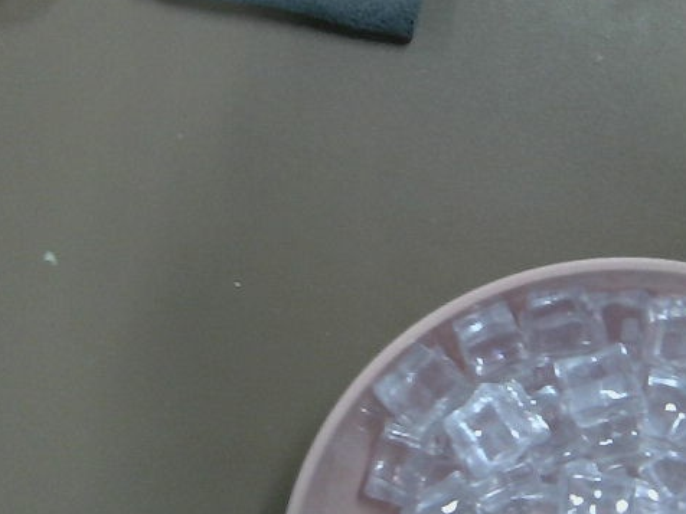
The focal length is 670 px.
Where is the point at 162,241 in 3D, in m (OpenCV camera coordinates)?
(-0.079, -0.007, 0.299)

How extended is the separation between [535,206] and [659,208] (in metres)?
0.052

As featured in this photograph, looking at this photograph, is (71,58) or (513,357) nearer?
(513,357)

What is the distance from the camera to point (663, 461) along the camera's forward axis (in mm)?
222

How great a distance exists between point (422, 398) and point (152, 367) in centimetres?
13.4

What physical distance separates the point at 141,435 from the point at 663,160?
0.838 feet

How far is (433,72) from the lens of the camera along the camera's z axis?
0.282 meters

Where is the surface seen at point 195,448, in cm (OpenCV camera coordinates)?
(-6.5, 8.5, 30.0)

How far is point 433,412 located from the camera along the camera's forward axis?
229 mm

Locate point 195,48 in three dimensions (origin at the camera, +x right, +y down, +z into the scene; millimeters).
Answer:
(-64, -91, 294)

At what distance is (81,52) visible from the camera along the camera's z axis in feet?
0.985

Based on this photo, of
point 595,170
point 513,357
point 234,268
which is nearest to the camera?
point 513,357

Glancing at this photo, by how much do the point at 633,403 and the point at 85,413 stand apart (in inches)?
9.04

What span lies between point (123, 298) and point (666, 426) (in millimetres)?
225

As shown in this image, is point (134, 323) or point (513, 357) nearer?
point (513, 357)

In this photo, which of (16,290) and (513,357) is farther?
(16,290)

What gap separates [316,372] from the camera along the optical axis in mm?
292

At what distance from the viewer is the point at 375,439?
23.6cm

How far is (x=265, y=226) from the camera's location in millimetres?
293

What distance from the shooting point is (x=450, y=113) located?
282 mm

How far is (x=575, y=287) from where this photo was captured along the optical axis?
212mm

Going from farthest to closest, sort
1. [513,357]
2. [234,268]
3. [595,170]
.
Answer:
[234,268]
[595,170]
[513,357]

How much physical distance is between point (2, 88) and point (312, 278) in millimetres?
162
